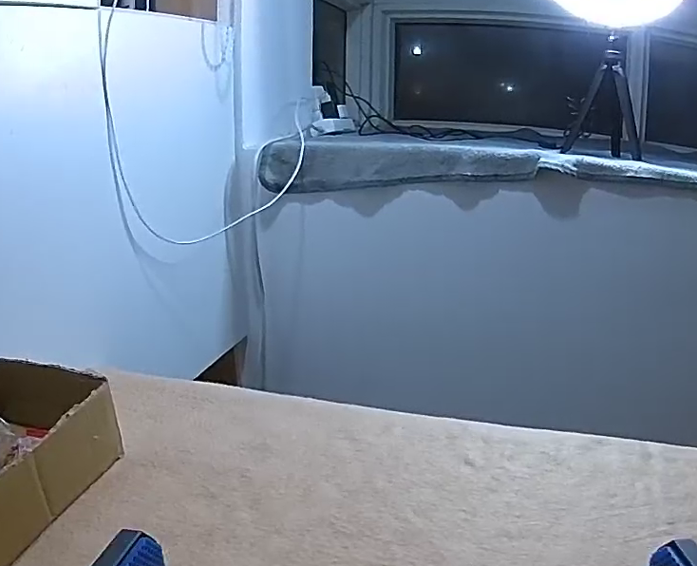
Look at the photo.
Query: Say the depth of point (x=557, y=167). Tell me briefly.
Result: Looks like 30.5 in.
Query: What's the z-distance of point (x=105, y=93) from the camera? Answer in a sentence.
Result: I'd say 24.4 in.
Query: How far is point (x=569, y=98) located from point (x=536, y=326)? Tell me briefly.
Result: Just about 35.4 in.
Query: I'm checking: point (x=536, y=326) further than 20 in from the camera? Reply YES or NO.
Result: YES
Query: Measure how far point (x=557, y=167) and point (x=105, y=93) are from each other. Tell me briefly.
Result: roughly 23.3 in
